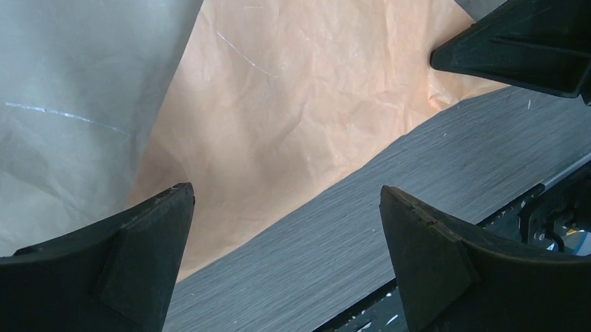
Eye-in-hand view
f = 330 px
distance from fingertips to the paper located at (306, 82): 3in
